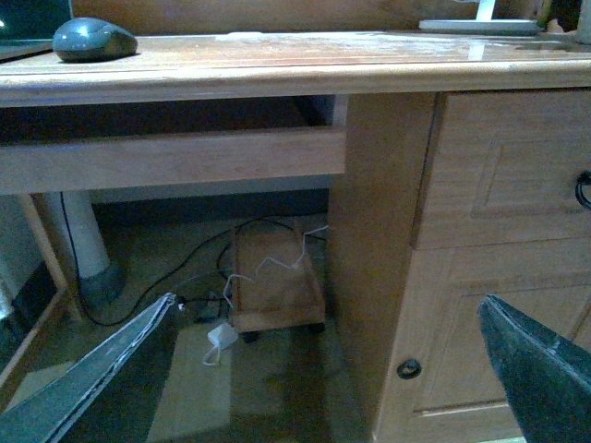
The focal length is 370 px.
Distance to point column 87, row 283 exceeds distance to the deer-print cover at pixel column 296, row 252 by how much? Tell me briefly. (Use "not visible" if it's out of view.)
not visible
